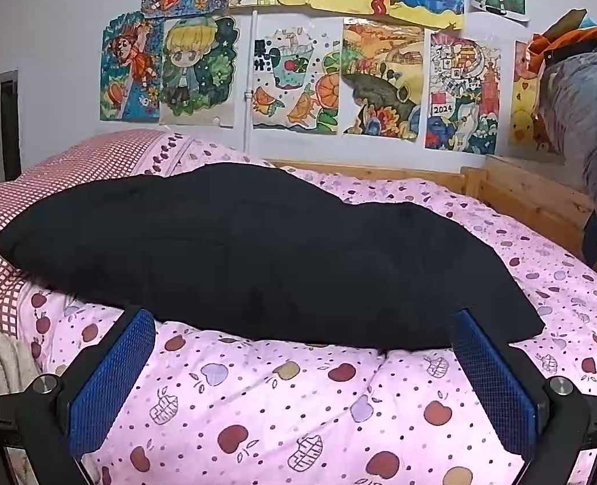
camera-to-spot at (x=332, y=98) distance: 101.2 centimeters
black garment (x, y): (x=252, y=256)
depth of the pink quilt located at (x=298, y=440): 19.6 centimeters
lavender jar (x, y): not in the image
